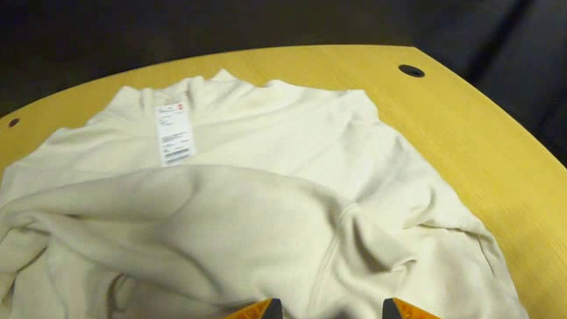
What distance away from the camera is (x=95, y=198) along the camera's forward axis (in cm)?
18.1

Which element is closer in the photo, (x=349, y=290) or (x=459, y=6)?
(x=349, y=290)

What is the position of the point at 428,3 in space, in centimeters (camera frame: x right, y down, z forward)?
(27.4, -37.9, 43.8)

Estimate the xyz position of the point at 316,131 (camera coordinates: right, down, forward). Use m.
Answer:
(0.036, -0.034, 0.303)

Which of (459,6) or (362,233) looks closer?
(362,233)

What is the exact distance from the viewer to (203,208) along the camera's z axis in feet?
0.63

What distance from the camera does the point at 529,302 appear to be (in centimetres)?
15.6

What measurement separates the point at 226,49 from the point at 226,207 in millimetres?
369

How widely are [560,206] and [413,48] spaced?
0.50 meters

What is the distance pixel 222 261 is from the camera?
169mm

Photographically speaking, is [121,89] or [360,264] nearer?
[360,264]

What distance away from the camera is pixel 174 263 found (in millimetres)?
172

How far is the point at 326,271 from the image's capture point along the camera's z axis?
174mm

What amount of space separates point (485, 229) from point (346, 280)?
15.4 centimetres

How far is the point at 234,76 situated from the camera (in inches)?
15.47

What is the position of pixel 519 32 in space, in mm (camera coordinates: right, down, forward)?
(539, -375, 430)

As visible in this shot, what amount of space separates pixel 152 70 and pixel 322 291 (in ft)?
1.43

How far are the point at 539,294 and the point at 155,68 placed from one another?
24.58 inches

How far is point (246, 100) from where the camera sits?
0.32 meters

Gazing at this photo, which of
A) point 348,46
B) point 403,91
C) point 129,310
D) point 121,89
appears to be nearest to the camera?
point 129,310

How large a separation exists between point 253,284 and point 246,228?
4.3 centimetres

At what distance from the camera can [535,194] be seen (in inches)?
10.28

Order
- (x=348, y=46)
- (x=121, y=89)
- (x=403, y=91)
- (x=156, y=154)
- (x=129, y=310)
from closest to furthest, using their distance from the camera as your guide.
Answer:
(x=129, y=310) → (x=156, y=154) → (x=121, y=89) → (x=403, y=91) → (x=348, y=46)
